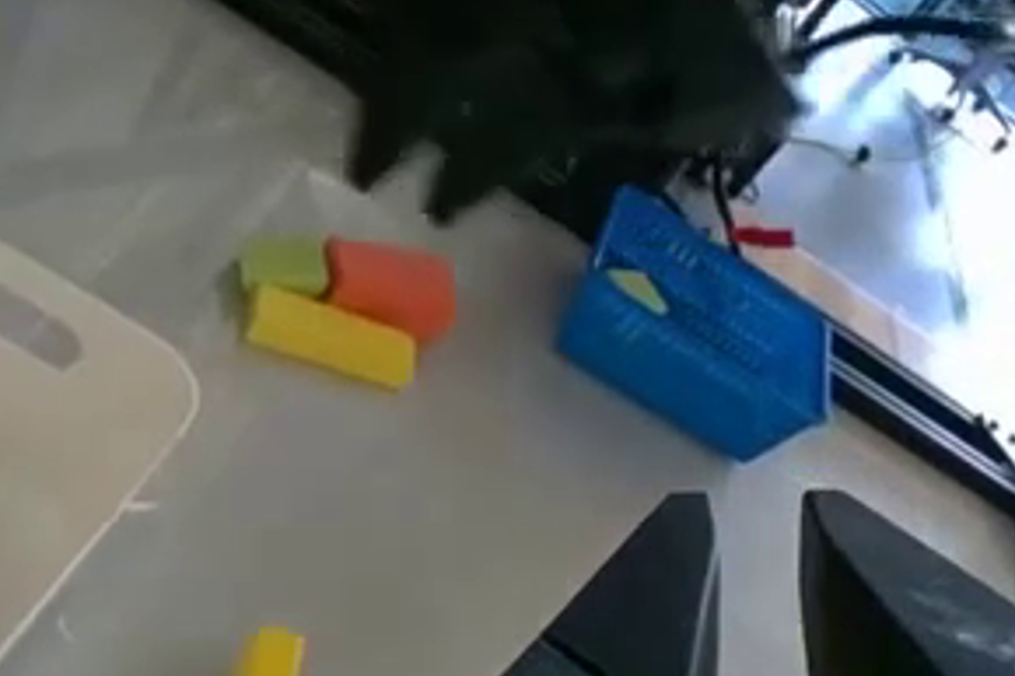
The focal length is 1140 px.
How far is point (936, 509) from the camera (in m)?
0.726
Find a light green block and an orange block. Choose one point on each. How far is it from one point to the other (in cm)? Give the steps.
Light green block: pixel (285, 260), depth ~ 49.9 cm
Orange block: pixel (386, 278), depth ~ 50.9 cm
Gap across the image ~ 4.3 cm
Depth gap = 50.9 - 49.9 = 1.0 cm
Total distance = sqrt(gap across the image**2 + depth gap**2) = sqrt(4.3**2 + 1.0**2) = 4.4 cm
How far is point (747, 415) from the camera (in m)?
0.603
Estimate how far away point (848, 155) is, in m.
3.653
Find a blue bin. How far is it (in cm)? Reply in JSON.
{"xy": [659, 362], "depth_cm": 59.0}
